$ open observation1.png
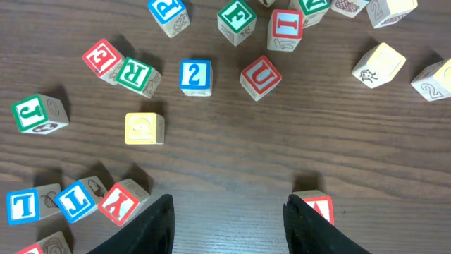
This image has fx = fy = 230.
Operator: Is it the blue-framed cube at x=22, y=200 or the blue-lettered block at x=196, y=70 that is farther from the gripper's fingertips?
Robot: blue-framed cube
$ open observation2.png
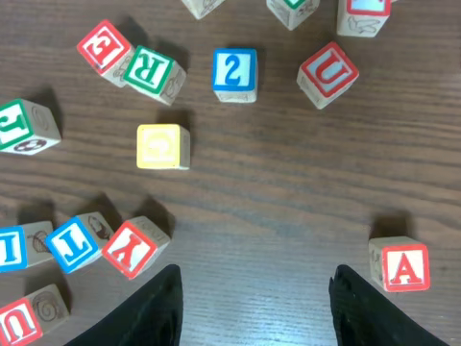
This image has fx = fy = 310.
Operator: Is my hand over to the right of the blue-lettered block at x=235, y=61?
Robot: yep
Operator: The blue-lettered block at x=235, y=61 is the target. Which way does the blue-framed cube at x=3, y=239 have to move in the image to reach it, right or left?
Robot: right
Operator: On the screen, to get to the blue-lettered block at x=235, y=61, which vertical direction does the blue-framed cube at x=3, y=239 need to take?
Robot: up
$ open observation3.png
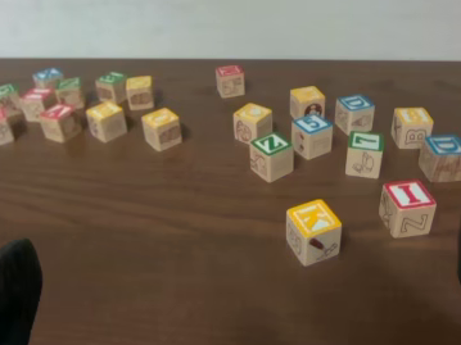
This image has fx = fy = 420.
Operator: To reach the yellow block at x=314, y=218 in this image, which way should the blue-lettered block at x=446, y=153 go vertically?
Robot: down
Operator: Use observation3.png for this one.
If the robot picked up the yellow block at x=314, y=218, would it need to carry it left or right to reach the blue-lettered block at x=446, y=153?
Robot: right
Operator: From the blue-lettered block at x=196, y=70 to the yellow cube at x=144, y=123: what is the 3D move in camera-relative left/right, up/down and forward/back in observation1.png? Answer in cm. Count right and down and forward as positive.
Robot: (-4.9, +5.3, -0.5)
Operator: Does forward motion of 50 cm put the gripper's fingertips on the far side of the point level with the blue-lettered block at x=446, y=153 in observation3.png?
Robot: yep
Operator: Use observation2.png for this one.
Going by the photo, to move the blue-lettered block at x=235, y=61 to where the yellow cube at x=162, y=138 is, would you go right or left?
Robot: left
